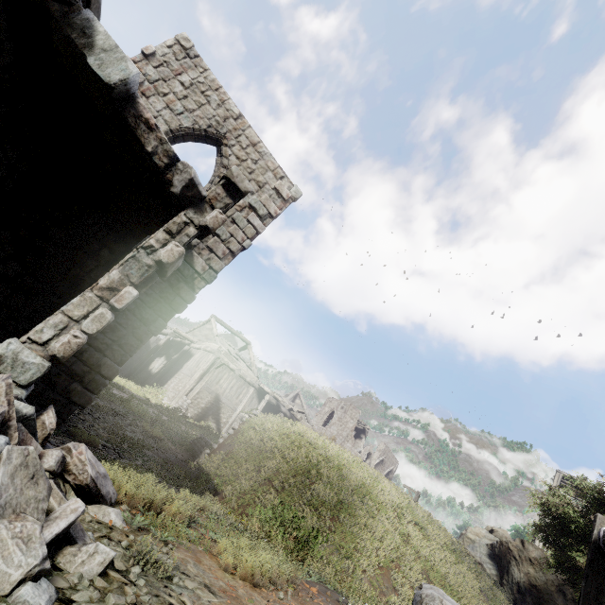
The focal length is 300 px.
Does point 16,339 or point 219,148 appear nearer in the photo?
point 16,339

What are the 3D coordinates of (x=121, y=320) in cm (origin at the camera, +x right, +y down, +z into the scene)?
(-494, 50, 825)

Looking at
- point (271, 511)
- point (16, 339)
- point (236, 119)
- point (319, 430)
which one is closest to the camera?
point (16, 339)

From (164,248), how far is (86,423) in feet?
27.7

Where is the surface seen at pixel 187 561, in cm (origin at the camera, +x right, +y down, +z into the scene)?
(-122, 275, 321)

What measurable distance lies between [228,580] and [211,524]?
6.06ft

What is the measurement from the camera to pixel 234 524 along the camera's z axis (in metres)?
6.45

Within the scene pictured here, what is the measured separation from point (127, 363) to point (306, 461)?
1496 inches

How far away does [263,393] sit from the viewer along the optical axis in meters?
27.1

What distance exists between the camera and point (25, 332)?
23.6 ft

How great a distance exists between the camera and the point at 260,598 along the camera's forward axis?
10.4 feet

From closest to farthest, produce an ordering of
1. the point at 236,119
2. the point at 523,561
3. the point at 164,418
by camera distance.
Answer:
1. the point at 236,119
2. the point at 164,418
3. the point at 523,561

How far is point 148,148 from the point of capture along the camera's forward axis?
4.23 metres

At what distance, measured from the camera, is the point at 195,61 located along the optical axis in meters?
9.53

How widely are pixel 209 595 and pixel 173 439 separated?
13085mm

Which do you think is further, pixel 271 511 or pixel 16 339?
pixel 271 511

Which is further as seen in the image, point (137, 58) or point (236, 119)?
point (236, 119)

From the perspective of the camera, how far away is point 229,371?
24.9m

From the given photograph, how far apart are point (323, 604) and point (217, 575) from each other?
1.78 m

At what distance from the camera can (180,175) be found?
14.8 ft

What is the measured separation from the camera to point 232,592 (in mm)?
3004

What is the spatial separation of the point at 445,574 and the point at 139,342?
10162 mm

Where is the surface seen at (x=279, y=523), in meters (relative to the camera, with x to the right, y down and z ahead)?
(-0.48, 4.55, 6.23)
